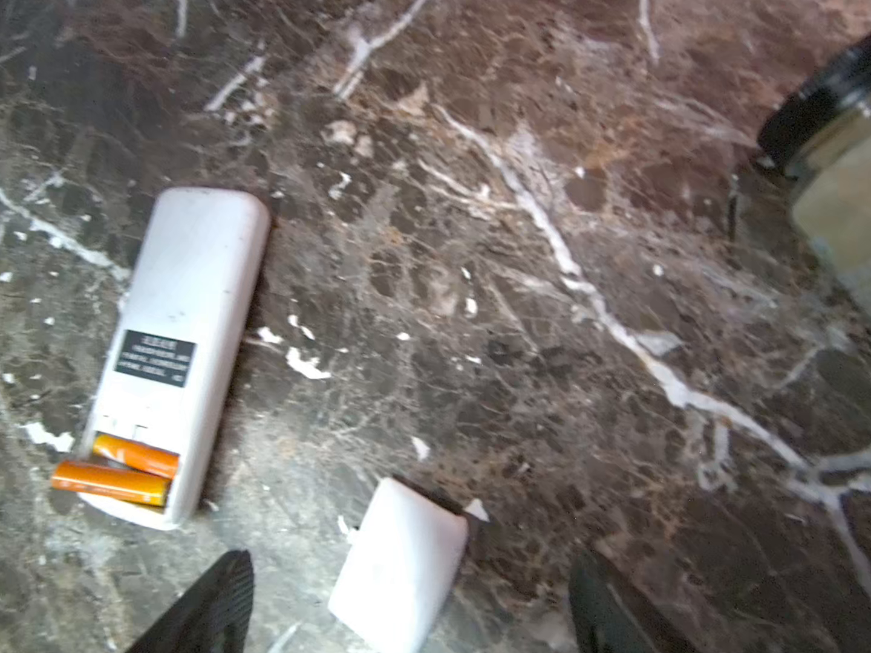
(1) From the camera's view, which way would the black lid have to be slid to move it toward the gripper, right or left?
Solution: Left
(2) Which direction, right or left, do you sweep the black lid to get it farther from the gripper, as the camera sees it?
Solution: Right
